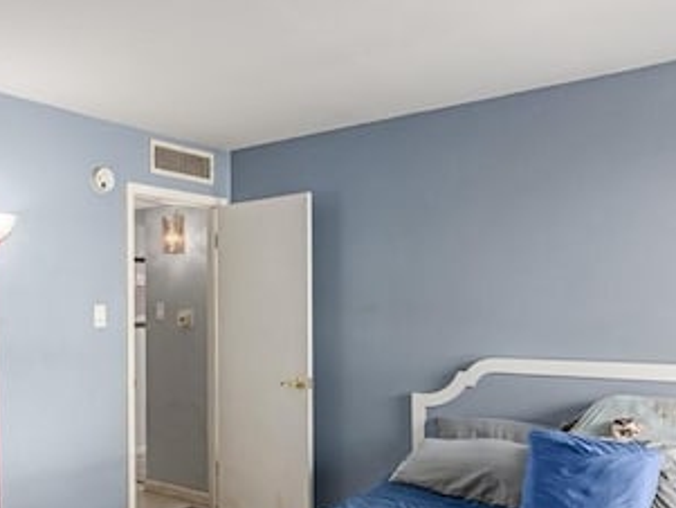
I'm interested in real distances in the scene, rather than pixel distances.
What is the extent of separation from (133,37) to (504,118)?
2.01m

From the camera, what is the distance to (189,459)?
4.59 meters

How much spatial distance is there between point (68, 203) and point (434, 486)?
7.55 ft

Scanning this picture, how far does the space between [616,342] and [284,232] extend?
71.8 inches

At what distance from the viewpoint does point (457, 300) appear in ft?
12.3

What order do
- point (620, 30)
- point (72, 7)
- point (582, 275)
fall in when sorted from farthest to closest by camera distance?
point (582, 275), point (620, 30), point (72, 7)

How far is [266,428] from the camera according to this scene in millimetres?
4062

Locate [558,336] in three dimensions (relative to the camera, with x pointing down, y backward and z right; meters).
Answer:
(0.41, -3.48, 1.02)

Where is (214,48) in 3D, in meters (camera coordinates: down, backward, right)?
(-0.85, -2.71, -0.53)

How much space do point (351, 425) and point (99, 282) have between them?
173cm

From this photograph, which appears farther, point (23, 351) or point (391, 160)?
point (391, 160)

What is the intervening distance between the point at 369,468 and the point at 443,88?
7.03 ft

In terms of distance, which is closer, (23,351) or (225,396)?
(23,351)

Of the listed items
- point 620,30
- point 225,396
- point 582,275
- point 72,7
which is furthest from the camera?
point 225,396

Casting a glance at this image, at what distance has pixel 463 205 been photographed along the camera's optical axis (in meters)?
3.78

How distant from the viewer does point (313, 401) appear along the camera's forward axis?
406cm

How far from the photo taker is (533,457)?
2.71 metres

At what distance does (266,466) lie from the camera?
4051mm

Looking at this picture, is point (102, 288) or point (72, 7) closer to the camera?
point (72, 7)

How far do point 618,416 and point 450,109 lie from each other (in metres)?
1.76

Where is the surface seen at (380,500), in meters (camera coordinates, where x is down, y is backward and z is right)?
(1.06, -2.86, 0.16)

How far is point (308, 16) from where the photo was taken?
98.7 inches

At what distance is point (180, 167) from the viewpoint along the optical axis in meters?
4.10
